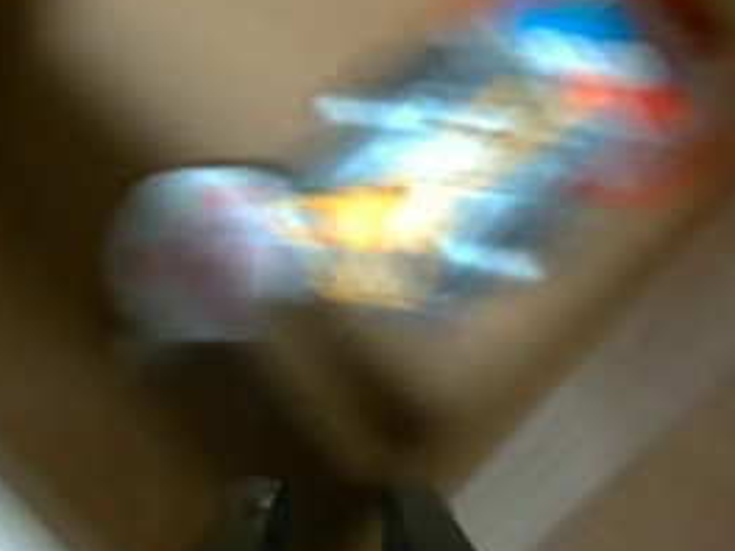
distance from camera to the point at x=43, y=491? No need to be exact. roughly 22 centimeters
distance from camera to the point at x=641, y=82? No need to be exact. roughly 24 centimeters
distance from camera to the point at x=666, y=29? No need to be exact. roughly 24 centimeters
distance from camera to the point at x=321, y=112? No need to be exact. roughly 26 centimeters
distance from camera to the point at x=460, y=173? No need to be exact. roughly 25 centimeters
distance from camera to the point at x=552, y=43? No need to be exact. roughly 24 centimeters
